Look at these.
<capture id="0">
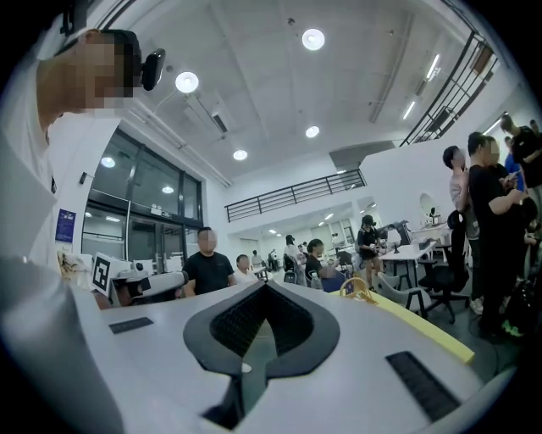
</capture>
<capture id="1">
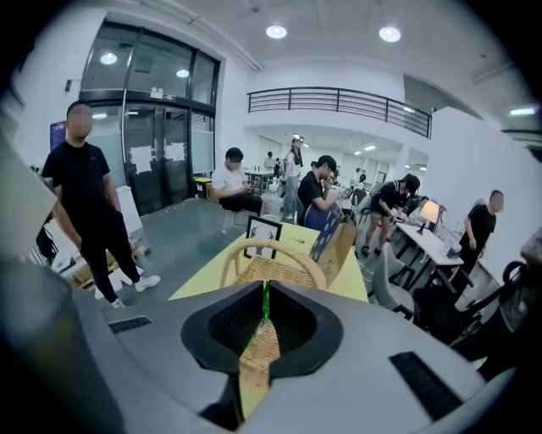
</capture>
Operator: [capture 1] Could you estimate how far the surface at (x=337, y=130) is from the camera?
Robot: It's 3.02 meters away.
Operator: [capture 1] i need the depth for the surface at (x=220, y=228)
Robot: About 2.18 meters.
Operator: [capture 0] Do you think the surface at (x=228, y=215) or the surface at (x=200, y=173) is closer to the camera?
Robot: The surface at (x=200, y=173) is the nearer one.
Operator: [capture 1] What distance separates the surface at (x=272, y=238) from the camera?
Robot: The surface at (x=272, y=238) sits about 0.51 meters away.
